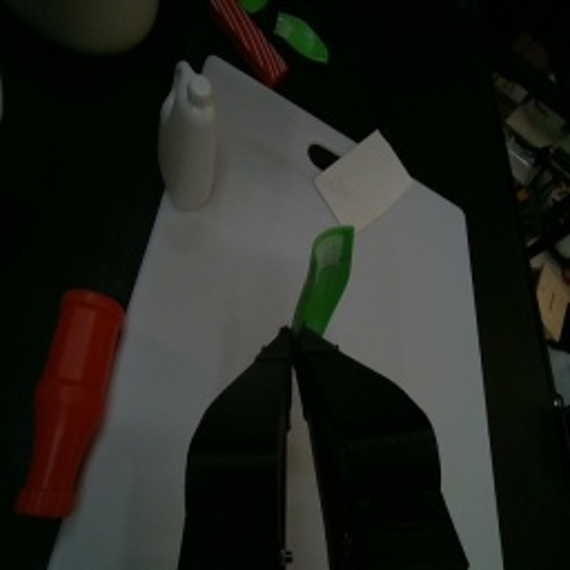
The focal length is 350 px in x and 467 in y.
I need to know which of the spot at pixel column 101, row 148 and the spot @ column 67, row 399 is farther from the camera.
The spot at pixel column 101, row 148
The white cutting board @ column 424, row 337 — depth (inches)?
11.3 inches
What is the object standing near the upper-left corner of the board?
It is a white bottle with a handle and a cap.
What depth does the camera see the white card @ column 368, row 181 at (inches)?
12.4 inches
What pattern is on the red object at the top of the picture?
It has light-coloured stripes.
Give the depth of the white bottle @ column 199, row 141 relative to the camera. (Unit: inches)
7.4 inches
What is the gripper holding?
The gripper is holding a green, curved, leaf-like piece between its fingertips.
